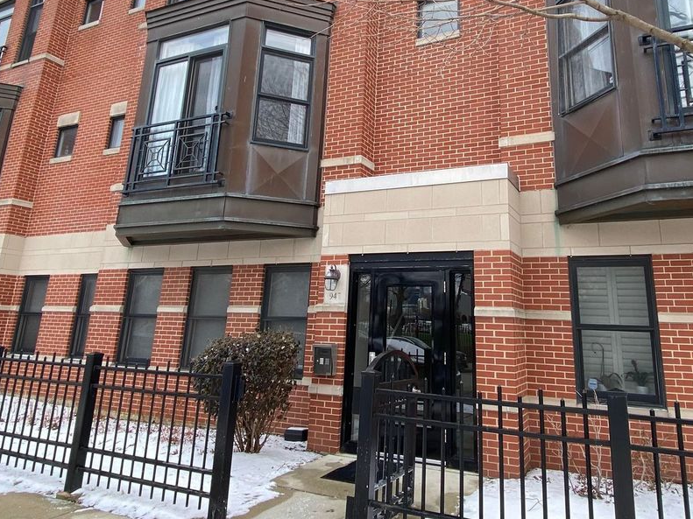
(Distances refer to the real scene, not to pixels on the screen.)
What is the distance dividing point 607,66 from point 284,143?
5.38 meters

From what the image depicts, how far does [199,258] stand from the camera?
1016 cm

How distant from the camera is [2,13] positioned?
15851 millimetres

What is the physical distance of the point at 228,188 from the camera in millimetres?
8904

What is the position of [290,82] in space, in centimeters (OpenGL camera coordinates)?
(-100, 332, -949)

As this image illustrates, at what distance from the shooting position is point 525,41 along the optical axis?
773 centimetres

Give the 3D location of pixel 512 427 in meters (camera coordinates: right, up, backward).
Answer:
(2.08, -2.02, -6.60)

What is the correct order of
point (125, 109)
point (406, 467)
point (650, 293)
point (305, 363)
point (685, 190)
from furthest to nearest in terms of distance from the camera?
1. point (125, 109)
2. point (305, 363)
3. point (650, 293)
4. point (685, 190)
5. point (406, 467)

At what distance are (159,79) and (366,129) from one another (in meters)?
4.52

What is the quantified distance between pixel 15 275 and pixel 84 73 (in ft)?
17.1

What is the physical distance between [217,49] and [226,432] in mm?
7261

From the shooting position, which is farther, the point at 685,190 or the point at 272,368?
the point at 272,368

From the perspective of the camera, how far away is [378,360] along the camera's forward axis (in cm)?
501

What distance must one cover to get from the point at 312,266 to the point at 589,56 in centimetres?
542

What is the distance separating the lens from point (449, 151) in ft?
27.3

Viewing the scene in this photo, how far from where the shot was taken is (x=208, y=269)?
10.2 m

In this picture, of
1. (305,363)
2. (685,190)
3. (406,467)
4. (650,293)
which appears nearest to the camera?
(406,467)

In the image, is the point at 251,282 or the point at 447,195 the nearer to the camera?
the point at 447,195

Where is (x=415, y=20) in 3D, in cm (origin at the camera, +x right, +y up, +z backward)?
(126, 433, -888)

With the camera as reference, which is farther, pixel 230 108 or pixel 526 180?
pixel 230 108

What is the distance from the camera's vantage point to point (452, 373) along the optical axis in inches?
279

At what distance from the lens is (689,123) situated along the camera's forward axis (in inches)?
218

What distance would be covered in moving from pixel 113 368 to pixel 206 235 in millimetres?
3991
